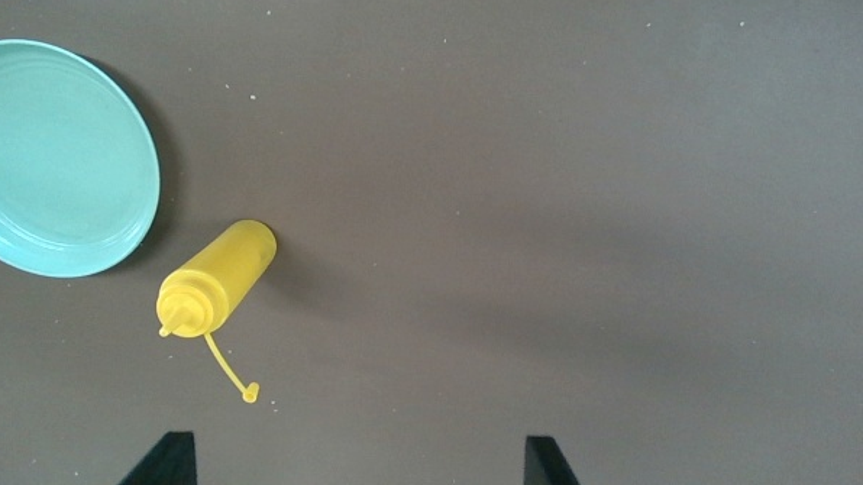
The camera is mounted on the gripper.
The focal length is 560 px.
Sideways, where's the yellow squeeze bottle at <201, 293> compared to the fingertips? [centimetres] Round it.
Left 12 cm.
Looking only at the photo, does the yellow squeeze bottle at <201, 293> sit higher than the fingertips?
Yes.
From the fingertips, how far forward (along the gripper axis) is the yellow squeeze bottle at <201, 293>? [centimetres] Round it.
~20 cm.
